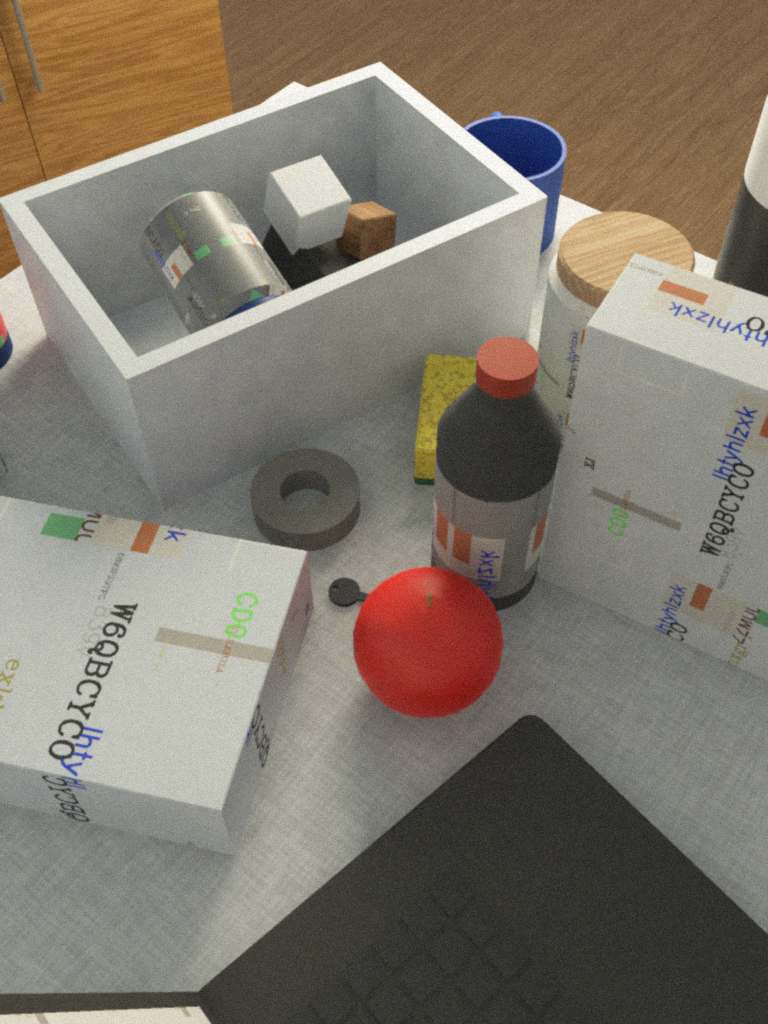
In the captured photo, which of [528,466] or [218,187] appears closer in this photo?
[528,466]

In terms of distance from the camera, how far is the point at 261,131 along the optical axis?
753 mm

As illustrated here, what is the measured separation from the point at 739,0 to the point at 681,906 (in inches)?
113.84

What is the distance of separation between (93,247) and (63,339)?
0.238 feet

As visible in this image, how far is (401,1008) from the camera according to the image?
48.5cm

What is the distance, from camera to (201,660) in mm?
544

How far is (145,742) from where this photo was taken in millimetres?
516

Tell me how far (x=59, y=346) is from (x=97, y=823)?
0.357 m

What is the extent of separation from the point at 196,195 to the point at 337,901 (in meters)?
0.431

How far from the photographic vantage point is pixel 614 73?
2591mm

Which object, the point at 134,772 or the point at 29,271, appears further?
the point at 29,271

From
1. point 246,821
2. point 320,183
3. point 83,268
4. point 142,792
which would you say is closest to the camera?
point 142,792

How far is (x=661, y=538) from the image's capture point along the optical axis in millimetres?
560

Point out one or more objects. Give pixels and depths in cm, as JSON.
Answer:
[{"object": "key", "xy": [345, 592], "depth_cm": 63.7}]

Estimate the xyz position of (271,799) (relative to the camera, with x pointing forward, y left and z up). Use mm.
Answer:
(560, 60, -154)

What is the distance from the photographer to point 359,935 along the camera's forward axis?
50.6 centimetres

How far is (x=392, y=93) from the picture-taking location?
767mm

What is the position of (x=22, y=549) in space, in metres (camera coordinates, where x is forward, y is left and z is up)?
(0.588, 0.203, -0.021)
